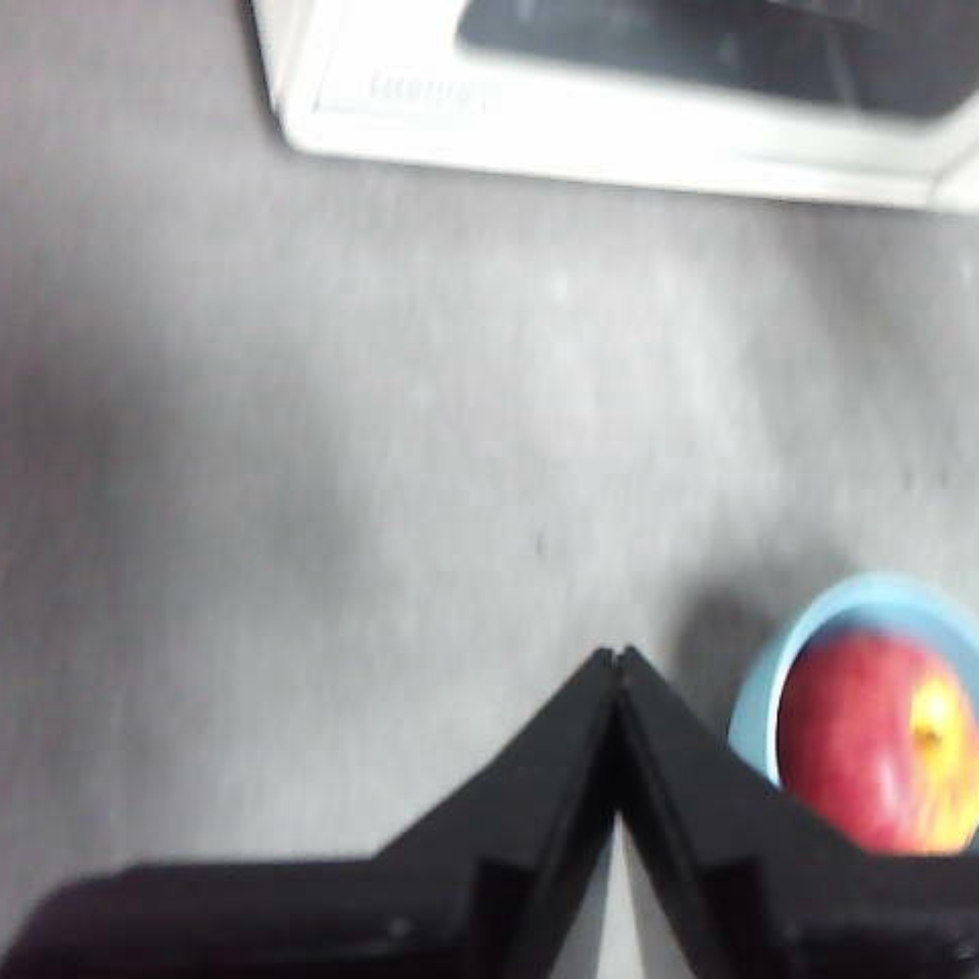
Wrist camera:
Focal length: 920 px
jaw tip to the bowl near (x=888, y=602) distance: 23 centimeters
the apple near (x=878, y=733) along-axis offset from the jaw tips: 14 centimeters
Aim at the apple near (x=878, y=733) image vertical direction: down
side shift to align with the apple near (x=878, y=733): right: 8 centimeters
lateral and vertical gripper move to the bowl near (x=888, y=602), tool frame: right: 10 centimeters; down: 8 centimeters
